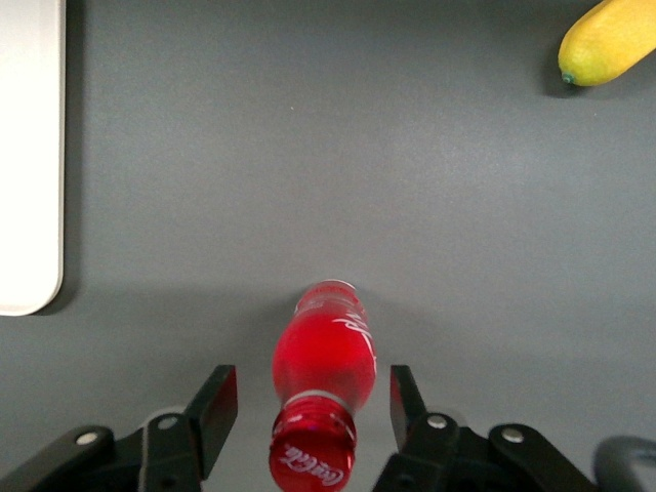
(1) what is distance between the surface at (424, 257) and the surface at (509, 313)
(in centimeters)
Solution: 7.9 cm
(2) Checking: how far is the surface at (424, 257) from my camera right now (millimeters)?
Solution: 300 mm
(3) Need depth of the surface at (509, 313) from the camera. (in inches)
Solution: 11.9 in
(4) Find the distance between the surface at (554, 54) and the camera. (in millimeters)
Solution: 288 mm
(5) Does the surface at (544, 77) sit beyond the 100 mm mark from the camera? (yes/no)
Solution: Yes
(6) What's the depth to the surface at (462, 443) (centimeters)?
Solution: 10.2 cm
